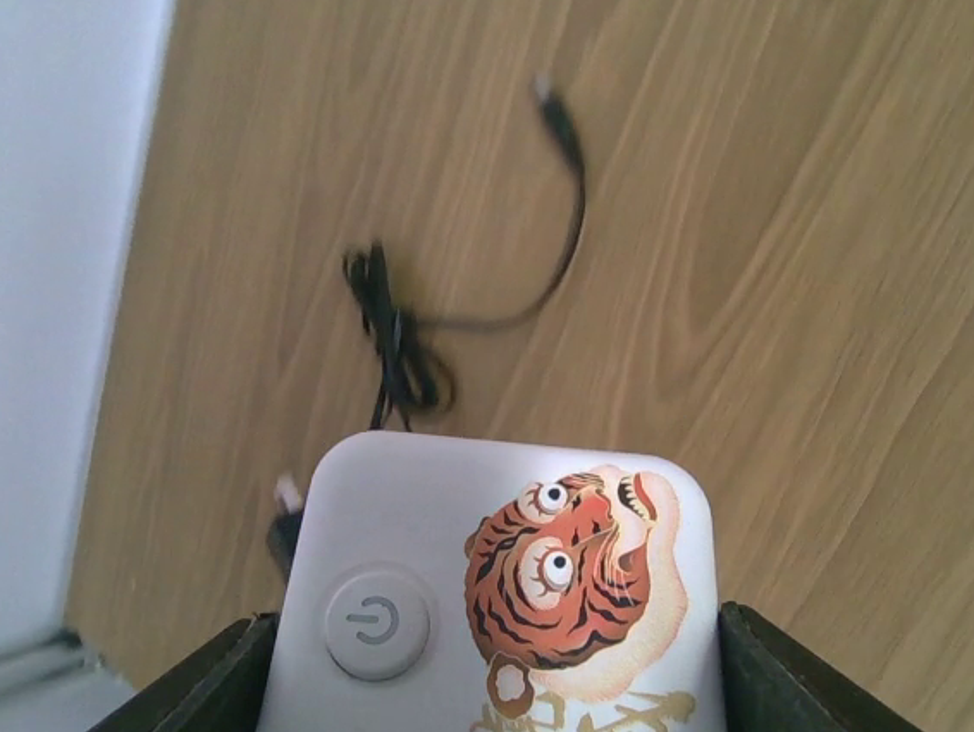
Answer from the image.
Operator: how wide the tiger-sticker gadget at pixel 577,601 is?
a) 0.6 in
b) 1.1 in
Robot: b
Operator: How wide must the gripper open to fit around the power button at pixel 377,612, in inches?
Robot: 0.5 in
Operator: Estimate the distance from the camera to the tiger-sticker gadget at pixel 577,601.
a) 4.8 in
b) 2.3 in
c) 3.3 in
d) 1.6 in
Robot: c
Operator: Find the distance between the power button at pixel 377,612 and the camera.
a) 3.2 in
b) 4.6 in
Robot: a
